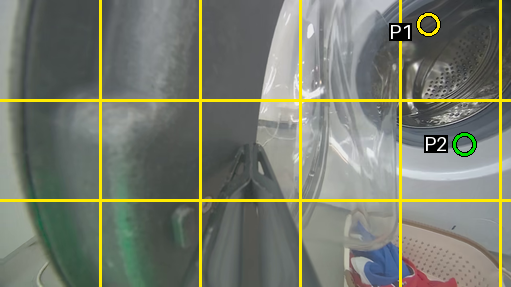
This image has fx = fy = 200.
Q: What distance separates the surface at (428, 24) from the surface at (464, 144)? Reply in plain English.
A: distance from the surface at (428, 24) to the surface at (464, 144) is roughly 43.4 cm
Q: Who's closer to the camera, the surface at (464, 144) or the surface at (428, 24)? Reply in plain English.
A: Checking the surface at (464, 144) against the surface at (428, 24), the one with less depth is the surface at (464, 144).
